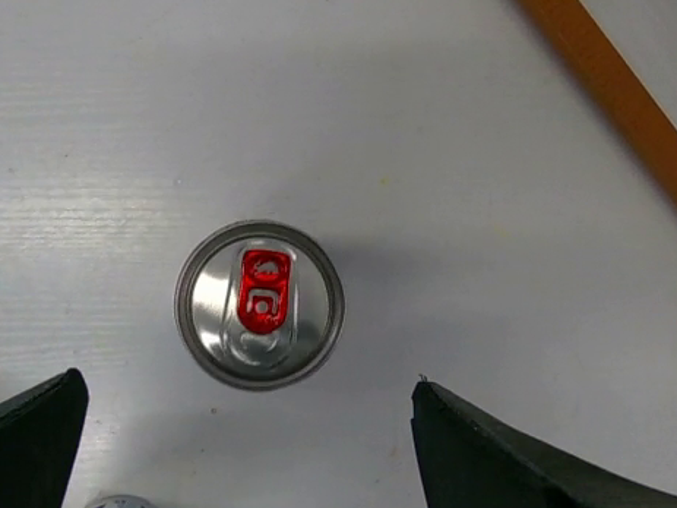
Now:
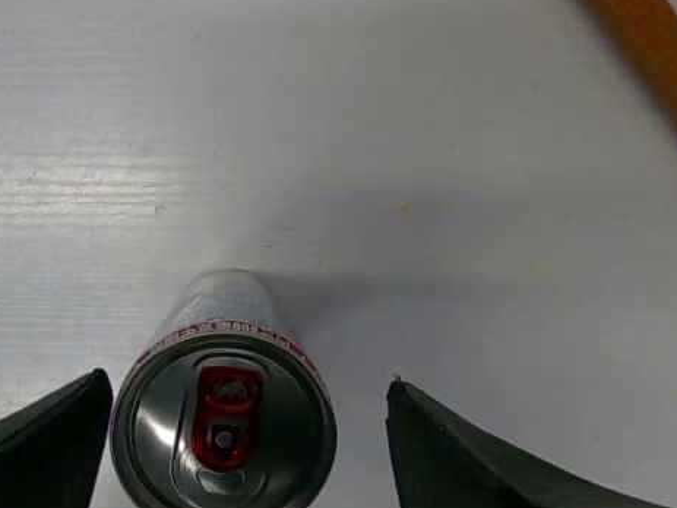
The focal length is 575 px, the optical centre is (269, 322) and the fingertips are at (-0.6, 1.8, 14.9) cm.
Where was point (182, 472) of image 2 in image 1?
[228, 334]
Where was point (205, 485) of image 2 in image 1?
[245, 346]
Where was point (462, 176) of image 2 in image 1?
[434, 158]
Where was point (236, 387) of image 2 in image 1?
[270, 266]
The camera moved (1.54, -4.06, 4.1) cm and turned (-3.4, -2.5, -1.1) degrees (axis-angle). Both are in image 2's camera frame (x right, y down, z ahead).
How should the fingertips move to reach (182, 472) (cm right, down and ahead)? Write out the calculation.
Match in image 1: (228, 334)
Lens distortion: small
With the camera's turn undone = (228, 334) rotated by (3.4, 2.5, 1.1) degrees = (253, 299)
Parallax in y = 299 - 472 = -173 px
Pixels from centre = 299 - 322 = -23 px
Depth = (focal length * move down - pixels from centre * move ahead) / parallax = (575 * (-4.06) - (-23) * 4.1) / (-173) = (-2334.5 - (-94.3)) / (-173) = -2240.2 / (-173) = 12.9 cm
Right of the camera = (x - centre x) * depth / focal length = (182 - 269) * 12.9 / 575 = -2.0 cm
Down from the camera = (y - centre y) * depth / focal length = (472 - 322) * 12.9 / 575 = 3.4 cm
Offset = (right, down, depth) - fingertips = (-2.0, 3.4, 12.9) - (-0.6, 1.8, 14.9) = (-1.4, 1.6, -2.0) cm
Would the fingertips close on that exact spot? maybe
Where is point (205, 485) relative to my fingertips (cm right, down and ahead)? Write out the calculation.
Match in image 1: (245, 346)
Lens distortion: small
With the camera's turn undone = (245, 346) rotated by (3.4, 2.5, 1.1) degrees = (270, 312)
Parallax in y = 312 - 485 = -173 px
Pixels from centre = 312 - 322 = -10 px
Depth = (focal length * move down - pixels from centre * move ahead) / parallax = (575 * (-4.06) - (-10) * 4.1) / (-173) = (-2334.5 - (-41)) / (-173) = -2293.5 / (-173) = 13.3 cm
Right of the camera = (x - centre x) * depth / focal length = (205 - 269) * 13.3 / 575 = -1.5 cm
Down from the camera = (y - centre y) * depth / focal length = (485 - 322) * 13.3 / 575 = 3.8 cm
Offset = (right, down, depth) - fingertips = (-1.5, 3.8, 13.3) - (-0.6, 1.8, 14.9) = (-0.9, 2.0, -1.6) cm
Would the fingertips close on that exact spot? maybe
